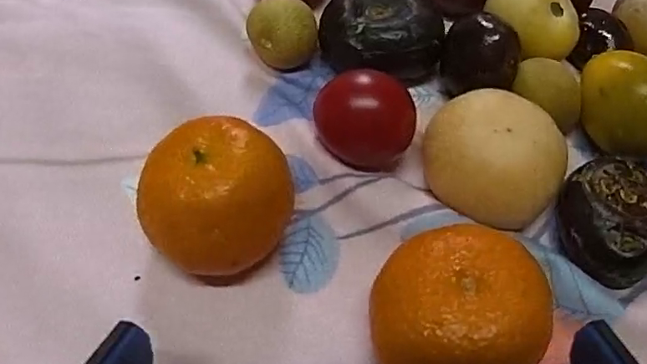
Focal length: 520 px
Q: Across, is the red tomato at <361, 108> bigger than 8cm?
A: No
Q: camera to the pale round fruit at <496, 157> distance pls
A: 14.3cm
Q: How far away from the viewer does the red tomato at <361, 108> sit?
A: 15.3cm
